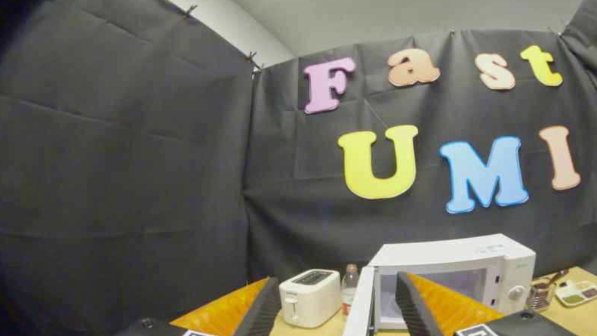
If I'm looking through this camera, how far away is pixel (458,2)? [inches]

The camera is 55.7 in from pixel (458,2).

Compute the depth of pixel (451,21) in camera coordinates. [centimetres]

Roughly 168.9 cm.

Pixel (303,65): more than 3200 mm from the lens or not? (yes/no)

no

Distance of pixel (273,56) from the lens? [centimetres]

Maybe 247.4 cm.

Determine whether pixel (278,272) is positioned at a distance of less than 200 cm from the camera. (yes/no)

yes

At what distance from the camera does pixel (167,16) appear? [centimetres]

85.7 cm from the camera.

